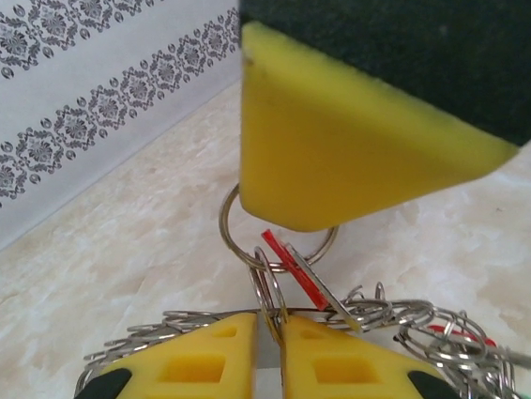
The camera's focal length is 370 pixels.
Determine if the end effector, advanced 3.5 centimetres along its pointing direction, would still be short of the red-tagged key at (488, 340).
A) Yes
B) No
A)
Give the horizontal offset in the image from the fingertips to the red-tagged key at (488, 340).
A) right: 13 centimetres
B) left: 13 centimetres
A)
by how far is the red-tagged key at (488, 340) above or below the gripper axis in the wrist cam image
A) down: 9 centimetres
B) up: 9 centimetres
A)
